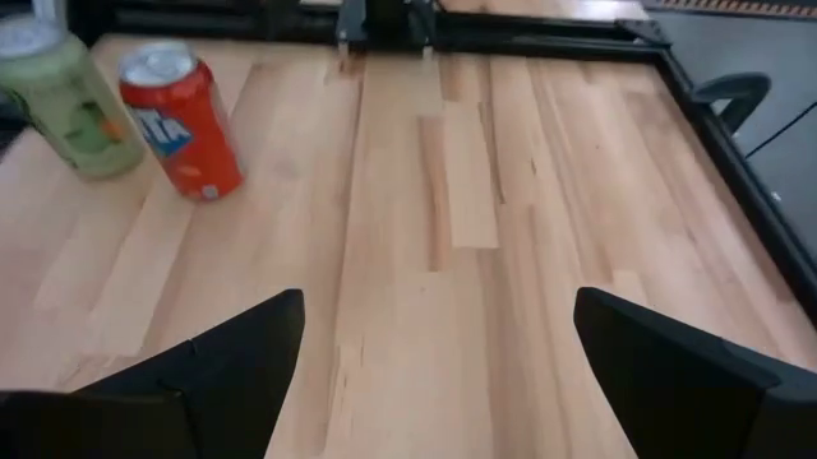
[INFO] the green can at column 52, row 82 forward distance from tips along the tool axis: 23.0 cm
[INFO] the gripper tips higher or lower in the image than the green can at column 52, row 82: lower
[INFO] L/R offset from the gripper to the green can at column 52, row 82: 27.5 cm to the left
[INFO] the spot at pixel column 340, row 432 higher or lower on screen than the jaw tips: lower
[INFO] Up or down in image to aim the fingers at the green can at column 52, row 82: up
